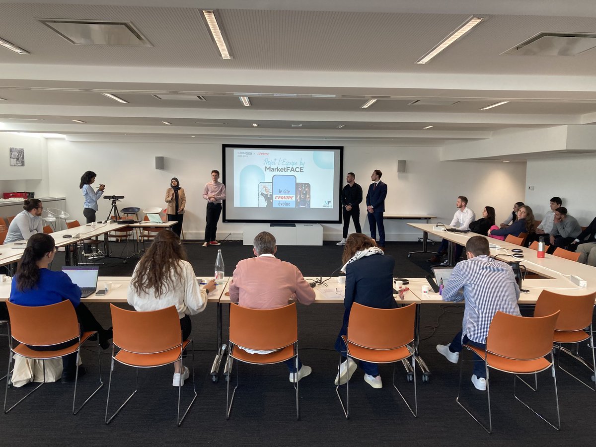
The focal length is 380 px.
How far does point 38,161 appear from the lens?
9477 millimetres

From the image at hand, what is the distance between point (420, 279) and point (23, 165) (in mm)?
9454

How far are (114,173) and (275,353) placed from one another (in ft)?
28.8

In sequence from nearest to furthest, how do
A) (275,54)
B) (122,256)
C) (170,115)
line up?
(275,54), (170,115), (122,256)

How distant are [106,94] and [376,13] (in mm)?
4022

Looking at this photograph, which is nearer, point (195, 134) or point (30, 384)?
point (30, 384)

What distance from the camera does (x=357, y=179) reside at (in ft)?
33.5

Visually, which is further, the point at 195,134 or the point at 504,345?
the point at 195,134

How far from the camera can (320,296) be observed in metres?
3.19

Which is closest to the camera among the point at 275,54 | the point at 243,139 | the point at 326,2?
the point at 326,2

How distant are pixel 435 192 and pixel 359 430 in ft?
29.2

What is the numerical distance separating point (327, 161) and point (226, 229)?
3.25m

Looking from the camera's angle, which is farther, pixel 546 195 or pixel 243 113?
pixel 546 195

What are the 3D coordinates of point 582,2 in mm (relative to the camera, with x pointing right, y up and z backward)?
(1713, 1333, -2283)

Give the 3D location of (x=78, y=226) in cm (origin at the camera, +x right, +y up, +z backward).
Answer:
(-409, -5, -705)

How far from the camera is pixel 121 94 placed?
210 inches

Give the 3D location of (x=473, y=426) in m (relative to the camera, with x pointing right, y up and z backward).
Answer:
(1.18, -1.37, -2.56)

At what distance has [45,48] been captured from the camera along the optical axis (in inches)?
141

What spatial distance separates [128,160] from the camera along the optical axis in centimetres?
985

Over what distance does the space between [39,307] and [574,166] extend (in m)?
9.52

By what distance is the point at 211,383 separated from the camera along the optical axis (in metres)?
3.07

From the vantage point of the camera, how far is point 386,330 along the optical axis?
257cm

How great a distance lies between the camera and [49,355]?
2.63m
